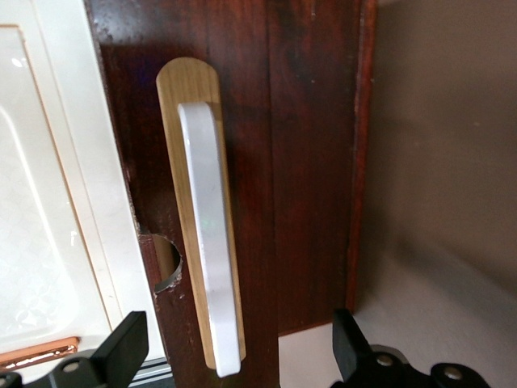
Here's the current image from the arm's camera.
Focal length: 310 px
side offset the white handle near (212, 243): left 1.2 centimetres
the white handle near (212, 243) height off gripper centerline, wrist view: up 3.0 centimetres
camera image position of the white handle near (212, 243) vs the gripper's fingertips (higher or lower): higher
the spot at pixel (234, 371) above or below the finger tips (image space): below
